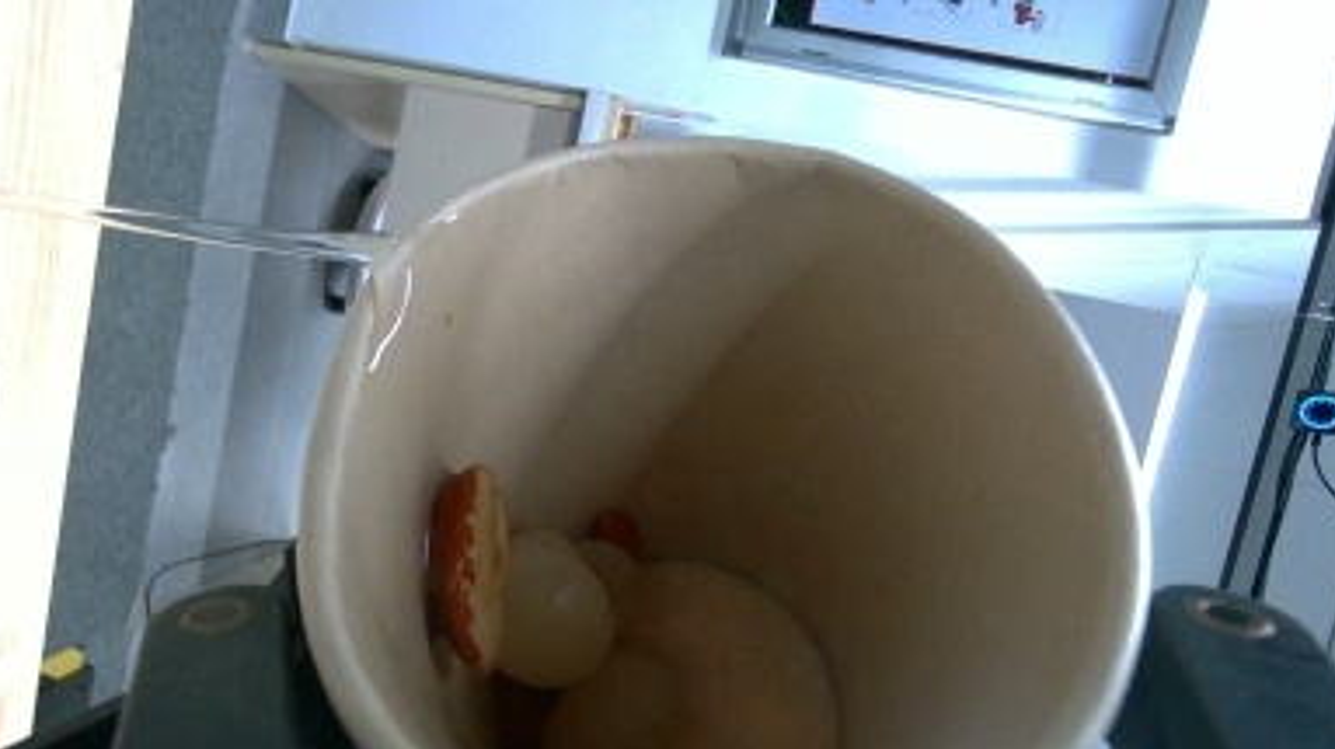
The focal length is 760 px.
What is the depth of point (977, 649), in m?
0.083
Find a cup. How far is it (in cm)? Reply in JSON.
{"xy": [698, 325], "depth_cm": 11.5}
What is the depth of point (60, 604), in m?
1.264
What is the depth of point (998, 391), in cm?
8.3
